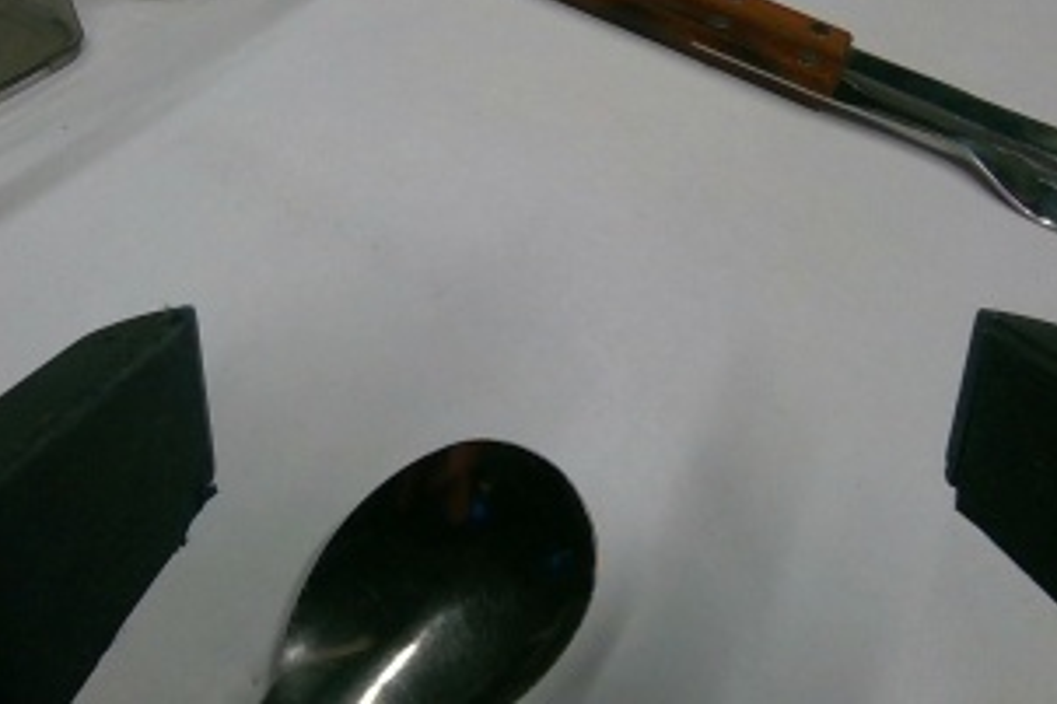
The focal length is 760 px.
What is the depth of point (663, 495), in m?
0.137
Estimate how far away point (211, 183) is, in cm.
17.0
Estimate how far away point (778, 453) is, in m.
0.145
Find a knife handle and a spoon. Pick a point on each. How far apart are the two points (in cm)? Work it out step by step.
Knife handle: at (666, 1), depth ≈ 22.2 cm
Spoon: at (446, 593), depth ≈ 10.6 cm
Offset in the image plane ≈ 13.7 cm
Depth offset = 22.2 - 10.6 = 11.6 cm
Total distance = √(offset in the image plane² + depth offset²) = √(13.7² + 11.6²) = 18.0 cm
